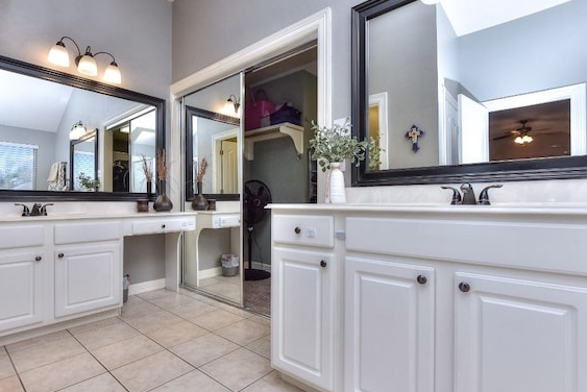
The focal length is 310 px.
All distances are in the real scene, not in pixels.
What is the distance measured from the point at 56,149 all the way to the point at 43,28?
97 centimetres

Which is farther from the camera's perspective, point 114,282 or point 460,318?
point 114,282

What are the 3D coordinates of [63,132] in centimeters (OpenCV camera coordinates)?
(-194, -53, 257)

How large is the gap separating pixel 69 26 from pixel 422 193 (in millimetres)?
3121

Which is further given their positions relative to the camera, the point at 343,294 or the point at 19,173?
the point at 19,173

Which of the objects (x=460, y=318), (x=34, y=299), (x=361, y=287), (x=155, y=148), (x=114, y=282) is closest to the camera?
(x=460, y=318)

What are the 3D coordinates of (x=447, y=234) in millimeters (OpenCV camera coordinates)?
(521, 129, 1049)

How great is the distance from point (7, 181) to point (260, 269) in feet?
8.66

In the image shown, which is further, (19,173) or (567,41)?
(19,173)

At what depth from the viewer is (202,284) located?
315cm

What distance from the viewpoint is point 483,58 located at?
146cm

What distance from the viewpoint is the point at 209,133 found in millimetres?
3157

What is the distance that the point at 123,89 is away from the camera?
2.94 m

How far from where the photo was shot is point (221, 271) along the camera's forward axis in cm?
324

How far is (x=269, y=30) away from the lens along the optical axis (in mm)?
2371

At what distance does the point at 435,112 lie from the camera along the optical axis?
1593mm

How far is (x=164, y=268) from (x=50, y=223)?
132 cm

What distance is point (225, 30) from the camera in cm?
274

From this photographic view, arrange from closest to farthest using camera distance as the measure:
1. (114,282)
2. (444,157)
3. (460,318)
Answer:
(460,318)
(444,157)
(114,282)

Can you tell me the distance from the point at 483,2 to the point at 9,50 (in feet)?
10.4

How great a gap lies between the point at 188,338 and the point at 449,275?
1.75 meters

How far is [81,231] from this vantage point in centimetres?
222

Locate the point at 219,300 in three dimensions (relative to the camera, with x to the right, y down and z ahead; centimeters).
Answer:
(-69, 98, 286)
